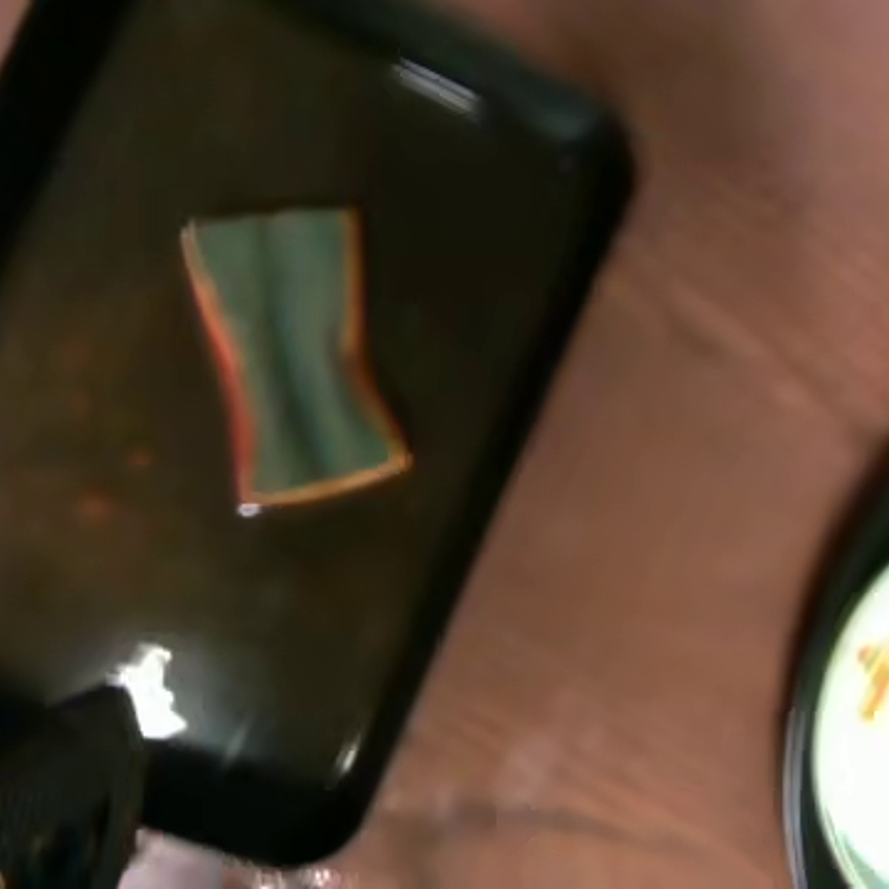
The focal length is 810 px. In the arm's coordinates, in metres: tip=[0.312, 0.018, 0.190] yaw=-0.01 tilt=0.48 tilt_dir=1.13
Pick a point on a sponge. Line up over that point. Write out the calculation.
Sponge: pixel (292, 354)
Going straight down, the gripper lands at: (409, 523)
Offset right in the image ~ -0.039 m
Offset up in the image ~ 0.058 m
Image right, in the arm's axes = (cos(yaw), sin(yaw)) = (cos(-0.01), sin(-0.01)) = (1.000, -0.010)
Image up, in the arm's axes = (-sin(yaw), cos(yaw)) = (0.010, 1.000)
Move = offset right * image right + offset up * image up = -0.039 * (1.000, -0.010) + 0.058 * (0.010, 1.000) = (-0.038, 0.058) m
Target = tip + move = (0.312, 0.018) + (-0.038, 0.058) = (0.274, 0.076) m
Length of the move = sqrt((-0.038)**2 + 0.058**2) = 0.069 m
Lined up to begin with (within 0.02 m)? 0.069 >= 0.02, so no
